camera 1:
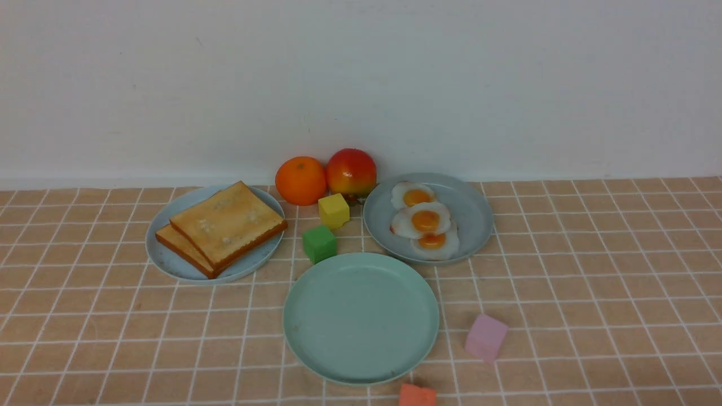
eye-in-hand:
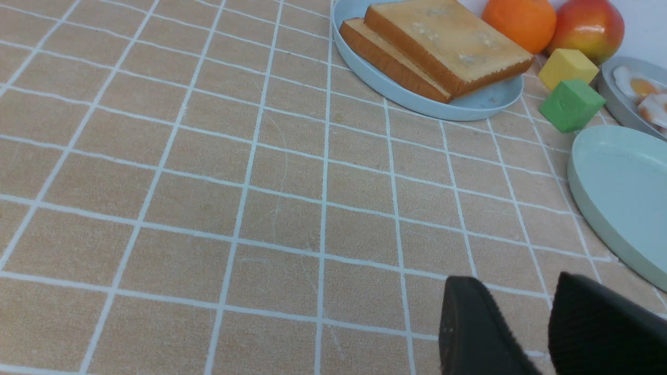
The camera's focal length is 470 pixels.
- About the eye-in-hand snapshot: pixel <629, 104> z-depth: 49 cm
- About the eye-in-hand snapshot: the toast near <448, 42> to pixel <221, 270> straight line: 28 cm
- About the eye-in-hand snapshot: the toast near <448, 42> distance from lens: 40 cm
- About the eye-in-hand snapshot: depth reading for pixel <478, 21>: 44 cm
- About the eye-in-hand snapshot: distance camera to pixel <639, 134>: 43 cm
